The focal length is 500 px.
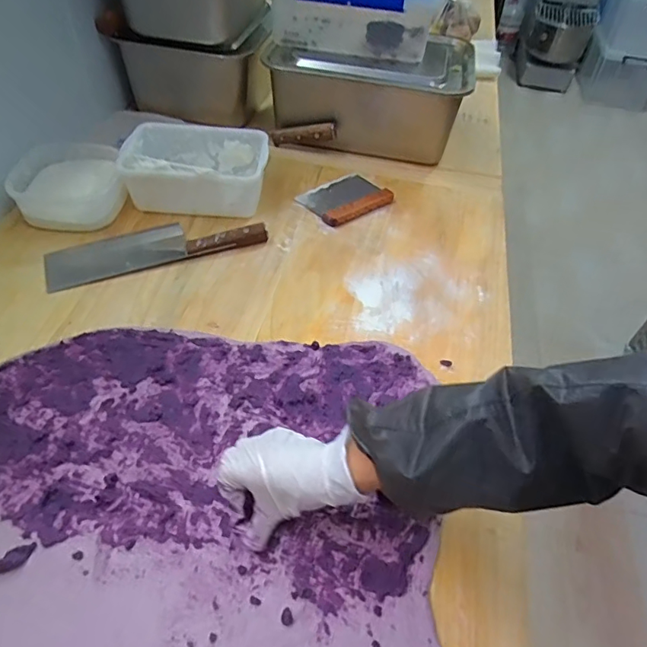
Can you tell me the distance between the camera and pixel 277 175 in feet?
3.027

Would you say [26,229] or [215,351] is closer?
[215,351]

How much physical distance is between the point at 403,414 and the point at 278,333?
29.3 cm

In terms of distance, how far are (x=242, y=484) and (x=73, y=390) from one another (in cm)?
25.7

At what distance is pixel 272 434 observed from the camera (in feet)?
1.629

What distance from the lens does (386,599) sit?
1.493ft

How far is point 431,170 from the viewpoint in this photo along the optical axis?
0.984 m

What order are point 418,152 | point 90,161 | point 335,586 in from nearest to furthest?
point 335,586, point 90,161, point 418,152

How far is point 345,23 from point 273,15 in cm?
17.1

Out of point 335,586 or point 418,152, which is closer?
point 335,586

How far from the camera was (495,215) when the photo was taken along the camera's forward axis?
886 millimetres

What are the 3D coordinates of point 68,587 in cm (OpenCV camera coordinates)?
(-23.0, 23.8, 45.0)

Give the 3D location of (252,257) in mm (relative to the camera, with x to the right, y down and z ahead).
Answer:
(-110, -101, 769)

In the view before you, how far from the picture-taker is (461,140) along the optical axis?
1.150 metres

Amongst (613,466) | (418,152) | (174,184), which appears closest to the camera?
(613,466)

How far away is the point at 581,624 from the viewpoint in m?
1.233

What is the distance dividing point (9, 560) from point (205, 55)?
0.858 metres

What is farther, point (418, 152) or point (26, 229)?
point (418, 152)

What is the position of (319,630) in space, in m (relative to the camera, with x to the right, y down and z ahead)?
(-0.004, 0.267, 0.434)

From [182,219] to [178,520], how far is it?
0.514 metres

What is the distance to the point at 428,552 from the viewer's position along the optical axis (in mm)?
483

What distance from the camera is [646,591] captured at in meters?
1.220

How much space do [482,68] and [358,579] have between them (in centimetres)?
131.3
